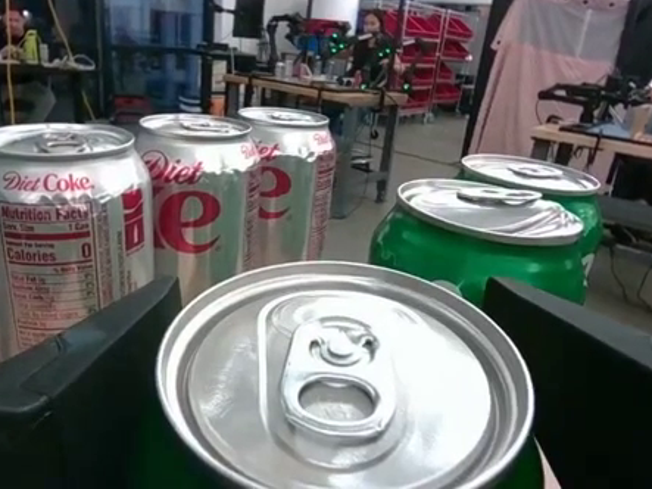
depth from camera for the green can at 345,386 Roughly 7.8 cm.
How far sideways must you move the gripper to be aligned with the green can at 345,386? 0.3 cm to the left.
